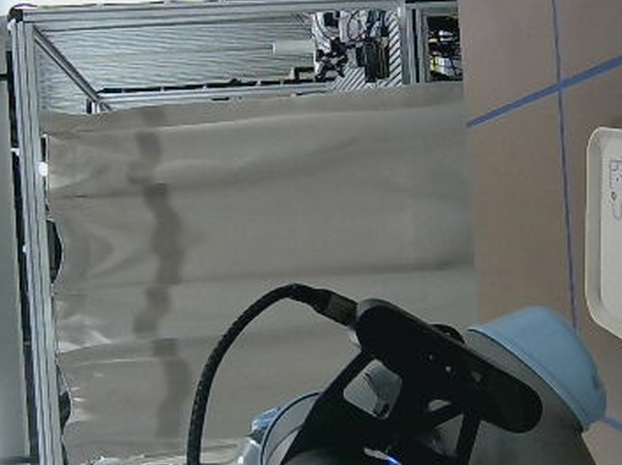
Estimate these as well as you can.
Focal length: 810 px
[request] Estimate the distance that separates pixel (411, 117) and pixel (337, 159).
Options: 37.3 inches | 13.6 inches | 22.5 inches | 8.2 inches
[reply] 8.2 inches
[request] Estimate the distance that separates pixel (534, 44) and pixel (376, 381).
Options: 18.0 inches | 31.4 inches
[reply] 31.4 inches
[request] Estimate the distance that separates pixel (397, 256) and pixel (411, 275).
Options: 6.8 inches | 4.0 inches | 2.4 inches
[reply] 2.4 inches
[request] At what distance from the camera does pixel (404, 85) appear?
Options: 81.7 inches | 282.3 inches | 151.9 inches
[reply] 81.7 inches
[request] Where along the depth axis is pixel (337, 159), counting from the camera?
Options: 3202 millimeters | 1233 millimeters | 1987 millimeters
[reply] 1987 millimeters
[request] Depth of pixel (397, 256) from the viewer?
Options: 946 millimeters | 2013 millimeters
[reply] 2013 millimeters
